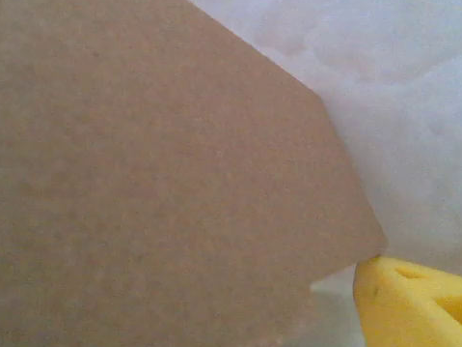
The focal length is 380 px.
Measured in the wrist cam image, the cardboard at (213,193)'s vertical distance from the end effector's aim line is 39 mm up.
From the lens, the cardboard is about 58 mm away.
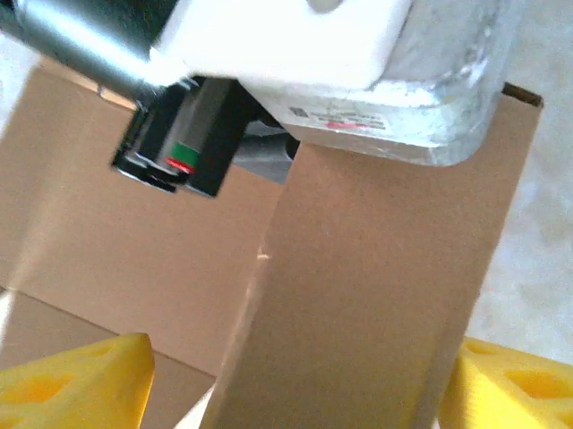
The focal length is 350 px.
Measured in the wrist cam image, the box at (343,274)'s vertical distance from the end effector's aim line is 28 mm up.
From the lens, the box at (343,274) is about 76 mm away.
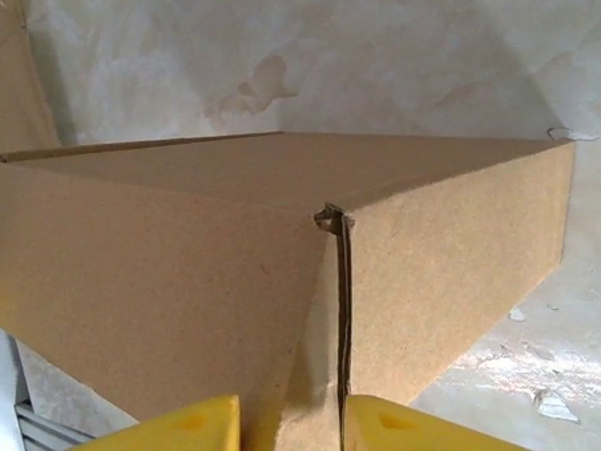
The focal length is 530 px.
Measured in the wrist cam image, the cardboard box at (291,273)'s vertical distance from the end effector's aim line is 22 mm up.
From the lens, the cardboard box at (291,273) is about 96 mm away.
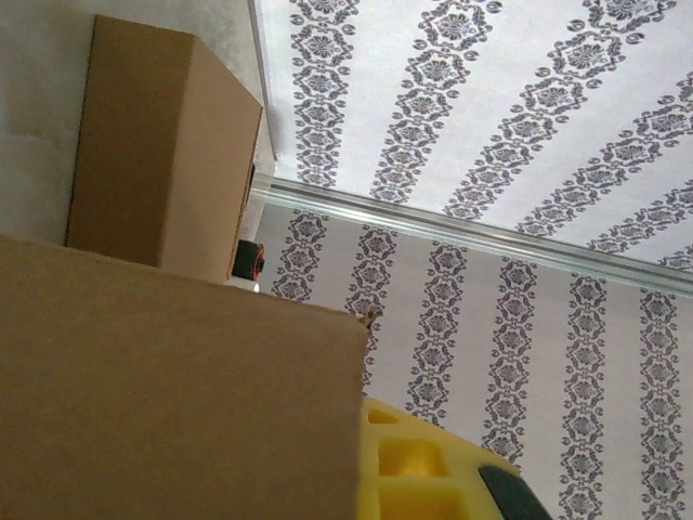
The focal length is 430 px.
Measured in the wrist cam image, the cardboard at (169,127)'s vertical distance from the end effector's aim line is 41 mm up.
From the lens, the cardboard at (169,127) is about 209 mm away.
